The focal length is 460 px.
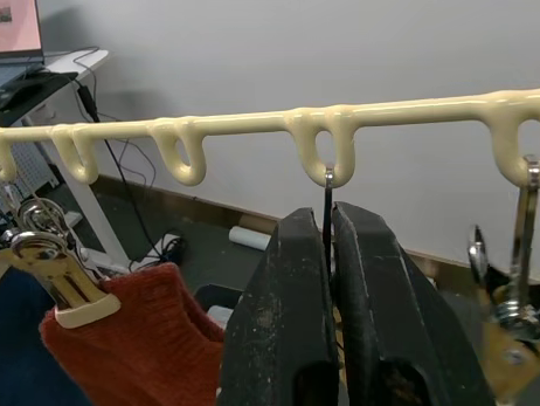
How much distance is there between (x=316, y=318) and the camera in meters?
0.065

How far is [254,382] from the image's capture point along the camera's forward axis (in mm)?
60

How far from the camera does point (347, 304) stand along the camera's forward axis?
0.075 m

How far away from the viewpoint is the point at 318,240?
0.082 m

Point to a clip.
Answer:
(329,191)

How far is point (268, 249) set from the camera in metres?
0.081

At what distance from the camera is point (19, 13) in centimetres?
99.1

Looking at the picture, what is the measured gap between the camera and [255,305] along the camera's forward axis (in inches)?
2.77

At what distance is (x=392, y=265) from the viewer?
7.5 cm
